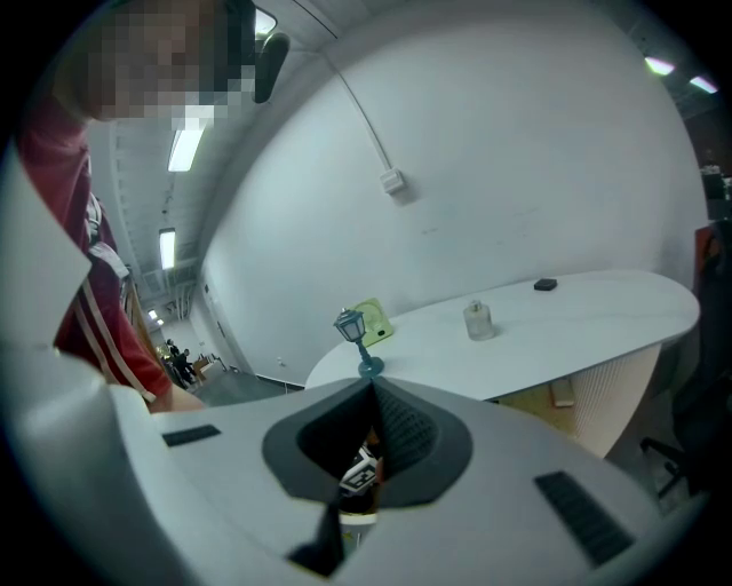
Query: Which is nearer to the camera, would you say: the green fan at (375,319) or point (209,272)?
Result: the green fan at (375,319)
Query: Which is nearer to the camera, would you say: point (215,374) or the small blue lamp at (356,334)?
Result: the small blue lamp at (356,334)
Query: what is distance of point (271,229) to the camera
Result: 118.3 cm
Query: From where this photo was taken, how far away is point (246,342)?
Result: 215.4 cm
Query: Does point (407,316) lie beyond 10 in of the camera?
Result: yes
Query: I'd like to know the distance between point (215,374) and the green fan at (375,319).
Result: 581.3 cm
